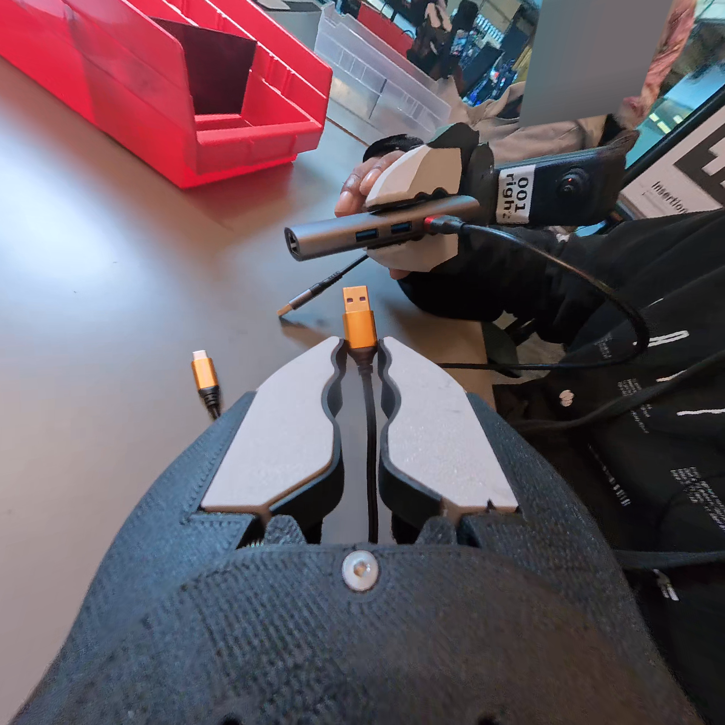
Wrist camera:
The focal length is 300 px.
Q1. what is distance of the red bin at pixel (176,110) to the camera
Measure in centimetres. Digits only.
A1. 21.9

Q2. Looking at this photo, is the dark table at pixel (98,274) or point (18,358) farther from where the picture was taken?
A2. dark table at pixel (98,274)

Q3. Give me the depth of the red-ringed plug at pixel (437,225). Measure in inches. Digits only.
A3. 6.1

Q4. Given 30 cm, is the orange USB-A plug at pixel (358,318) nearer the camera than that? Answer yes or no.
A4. Yes.

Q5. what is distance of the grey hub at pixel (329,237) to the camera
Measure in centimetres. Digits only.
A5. 14.8

